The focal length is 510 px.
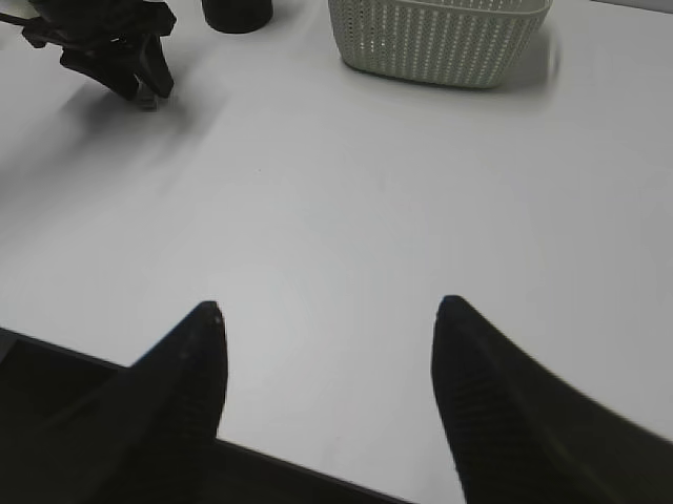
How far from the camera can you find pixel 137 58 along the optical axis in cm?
42.5

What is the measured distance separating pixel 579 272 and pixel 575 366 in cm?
7.7

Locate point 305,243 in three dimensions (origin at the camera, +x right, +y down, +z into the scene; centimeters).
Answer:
(-2.6, 0.8, 40.6)

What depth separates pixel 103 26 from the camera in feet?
1.322

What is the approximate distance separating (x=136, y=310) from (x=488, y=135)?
0.335 metres

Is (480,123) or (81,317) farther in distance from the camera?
(480,123)

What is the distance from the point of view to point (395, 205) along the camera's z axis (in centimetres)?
42.9

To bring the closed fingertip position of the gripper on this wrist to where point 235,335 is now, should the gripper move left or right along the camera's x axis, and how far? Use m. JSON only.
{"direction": "left", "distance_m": 0.071}

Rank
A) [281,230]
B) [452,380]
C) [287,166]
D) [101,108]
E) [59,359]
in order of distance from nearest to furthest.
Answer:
1. [452,380]
2. [59,359]
3. [281,230]
4. [287,166]
5. [101,108]

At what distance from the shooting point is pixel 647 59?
21.37 inches

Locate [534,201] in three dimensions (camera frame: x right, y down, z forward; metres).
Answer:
(0.163, -0.027, 0.432)

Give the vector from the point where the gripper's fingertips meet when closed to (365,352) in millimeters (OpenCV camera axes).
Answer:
(19, 57, 233)

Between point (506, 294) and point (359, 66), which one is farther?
point (359, 66)

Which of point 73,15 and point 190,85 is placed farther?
point 190,85

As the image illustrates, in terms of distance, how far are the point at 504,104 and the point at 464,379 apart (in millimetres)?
451

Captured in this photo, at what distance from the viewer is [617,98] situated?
50.7cm

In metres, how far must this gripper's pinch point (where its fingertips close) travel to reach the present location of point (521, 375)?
0.047

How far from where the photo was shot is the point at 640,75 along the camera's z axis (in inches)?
20.75

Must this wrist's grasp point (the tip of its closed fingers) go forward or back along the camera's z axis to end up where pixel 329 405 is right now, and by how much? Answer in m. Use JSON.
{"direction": "forward", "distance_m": 0.212}

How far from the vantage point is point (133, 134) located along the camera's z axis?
0.474 metres

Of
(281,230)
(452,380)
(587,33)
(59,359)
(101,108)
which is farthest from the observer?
(587,33)

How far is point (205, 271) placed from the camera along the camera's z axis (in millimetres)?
390

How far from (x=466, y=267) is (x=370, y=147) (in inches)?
5.69

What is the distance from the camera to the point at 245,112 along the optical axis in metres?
0.493

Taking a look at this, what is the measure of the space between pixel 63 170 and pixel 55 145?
0.035 metres

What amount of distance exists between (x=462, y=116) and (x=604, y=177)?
0.445 feet

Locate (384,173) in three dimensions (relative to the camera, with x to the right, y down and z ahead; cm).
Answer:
(4.0, -5.2, 44.9)
